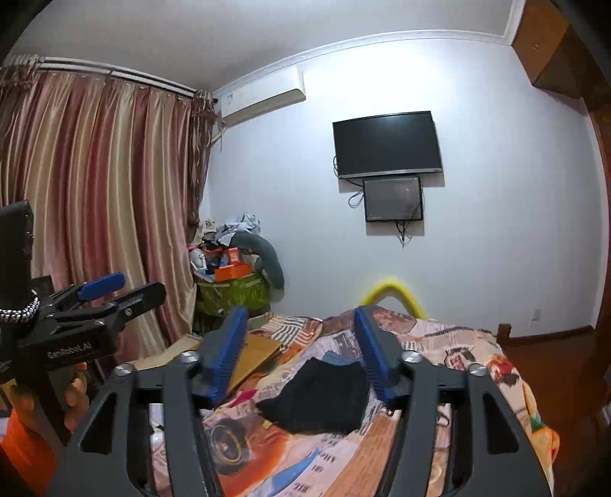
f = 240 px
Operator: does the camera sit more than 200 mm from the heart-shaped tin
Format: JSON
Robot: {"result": null}
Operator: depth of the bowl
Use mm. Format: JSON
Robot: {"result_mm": null}
